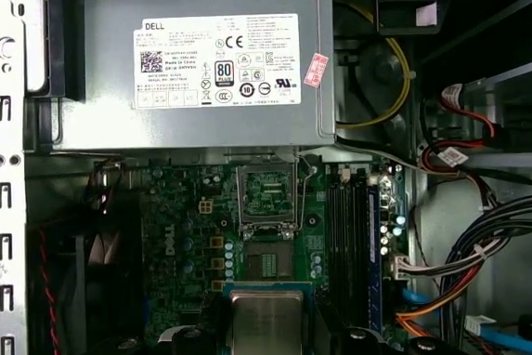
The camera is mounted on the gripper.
would the white label be more than 2.1 cm across
(Y/N)
Y
How long is the white label, as best you can tell? (in cm)
7.8
Do you think the cpu or the socket is closer to the camera?
cpu
What's the distance to the white label from the camera position? (in cm)
17.2
